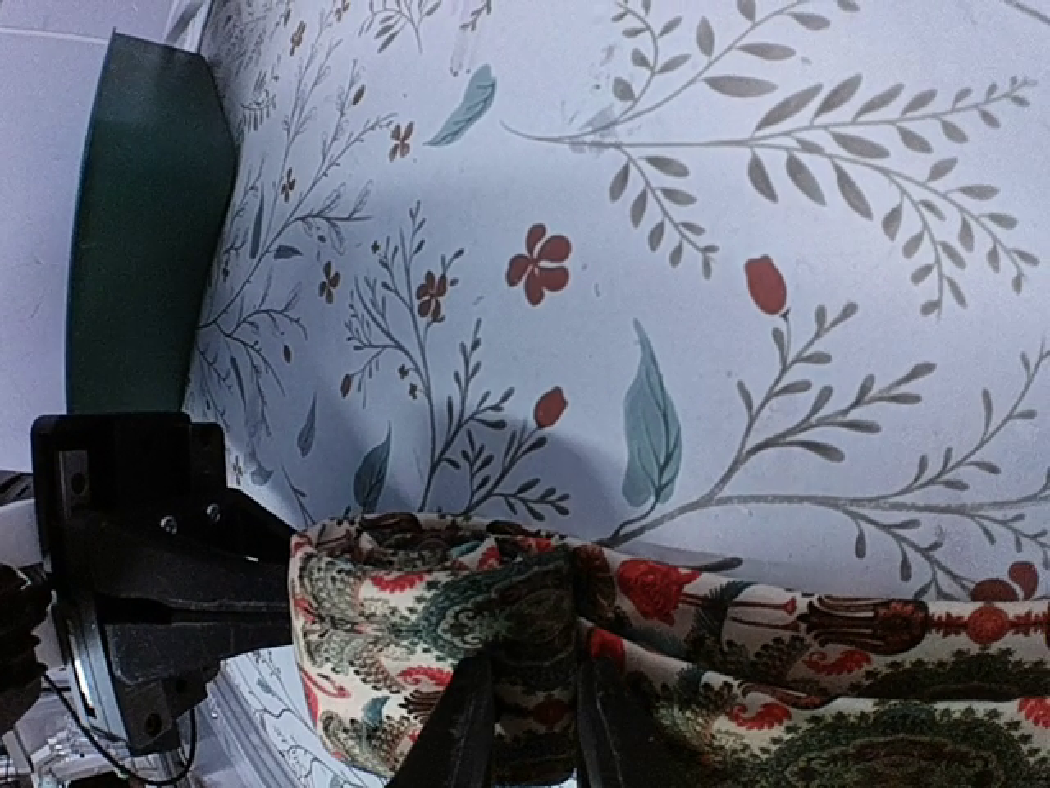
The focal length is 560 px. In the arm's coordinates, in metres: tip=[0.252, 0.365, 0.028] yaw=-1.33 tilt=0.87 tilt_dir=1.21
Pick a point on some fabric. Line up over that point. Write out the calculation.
Fabric: pixel (778, 688)
Going straight down, the gripper lands at: (591, 647)
Error right in the image ≈ 0.041 m
Error up in the image ≈ 0.004 m
Image right, in the arm's axes = (cos(yaw), sin(yaw)) = (cos(-1.33), sin(-1.33)) = (0.238, -0.971)
Image up, in the arm's axes = (-sin(yaw), cos(yaw)) = (0.971, 0.238)
Move = error right × image right + error up × image up = 0.041 × (0.238, -0.971) + 0.004 × (0.971, 0.238) = (0.014, -0.039) m
Target = tip + move = (0.252, 0.365) + (0.014, -0.039) = (0.266, 0.326) m
Distance to move = √(0.014² + (-0.039)²) = 0.041 m
Lined up before the move (within 0.02 m)? 0.041 ≥ 0.02, so no
